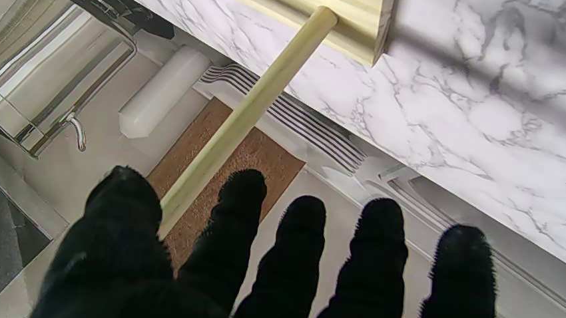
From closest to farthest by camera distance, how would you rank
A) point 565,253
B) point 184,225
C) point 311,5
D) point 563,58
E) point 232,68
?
1. point 563,58
2. point 311,5
3. point 565,253
4. point 184,225
5. point 232,68

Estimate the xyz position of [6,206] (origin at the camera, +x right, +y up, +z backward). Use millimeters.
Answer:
(-388, -67, -477)

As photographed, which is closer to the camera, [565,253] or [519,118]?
[519,118]

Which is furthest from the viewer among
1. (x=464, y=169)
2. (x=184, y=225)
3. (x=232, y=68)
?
(x=232, y=68)

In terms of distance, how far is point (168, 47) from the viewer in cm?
54.3

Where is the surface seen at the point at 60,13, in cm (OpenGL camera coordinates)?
(-39.1, 25.5, -59.2)

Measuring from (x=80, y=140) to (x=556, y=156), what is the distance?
20.84 inches

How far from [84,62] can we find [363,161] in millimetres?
452

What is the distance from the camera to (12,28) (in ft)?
1.923

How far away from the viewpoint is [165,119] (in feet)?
1.662

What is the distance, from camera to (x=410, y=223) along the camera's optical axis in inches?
18.37

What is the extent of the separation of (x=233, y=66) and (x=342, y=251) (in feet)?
0.961

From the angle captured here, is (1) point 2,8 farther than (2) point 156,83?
Yes

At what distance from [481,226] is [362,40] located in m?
0.339

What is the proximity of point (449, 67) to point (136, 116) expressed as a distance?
416 millimetres

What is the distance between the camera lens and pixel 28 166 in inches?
19.39

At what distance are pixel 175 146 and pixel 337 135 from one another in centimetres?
22.0

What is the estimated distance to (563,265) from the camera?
1.481ft

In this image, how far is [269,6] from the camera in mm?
259

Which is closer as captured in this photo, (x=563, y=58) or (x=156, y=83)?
(x=563, y=58)

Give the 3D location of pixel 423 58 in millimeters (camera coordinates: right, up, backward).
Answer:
(87, 63, -233)

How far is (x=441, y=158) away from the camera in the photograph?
1.169ft

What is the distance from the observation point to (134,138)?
500 mm
